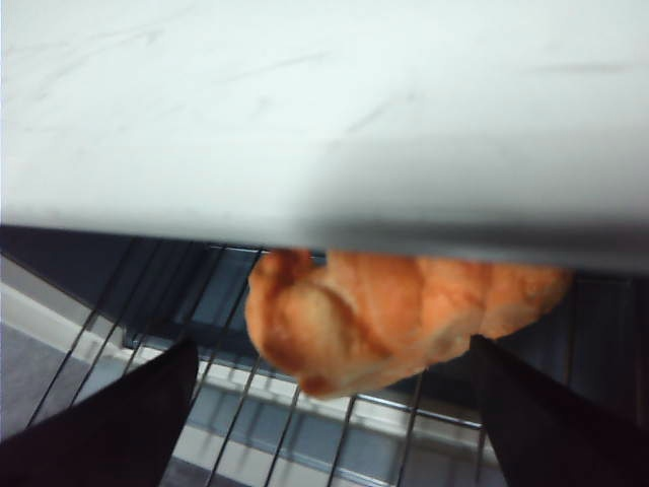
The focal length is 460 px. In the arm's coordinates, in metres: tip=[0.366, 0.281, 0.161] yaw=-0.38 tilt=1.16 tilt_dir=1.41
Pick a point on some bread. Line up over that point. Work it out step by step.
Bread: pixel (395, 314)
Going straight down, the gripper lands at: (336, 351)
Error right in the picture ≈ 0.014 m
Error up in the picture ≈ 0.015 m
Picture right, in the arm's axes = (cos(yaw), sin(yaw)) = (cos(-0.38), sin(-0.38)) = (0.929, -0.371)
Picture up, in the arm's axes = (-sin(yaw), cos(yaw)) = (0.371, 0.929)
Move = error right × picture right + error up × picture up = 0.014 × (0.929, -0.371) + 0.015 × (0.371, 0.929) = (0.019, 0.009) m
Goal = tip + move = (0.366, 0.281) + (0.019, 0.009) = (0.385, 0.290) m
Distance to move = √(0.019² + 0.009²) = 0.021 m
Lined up already (within 0.02 m)? 0.021 ≥ 0.02, so no
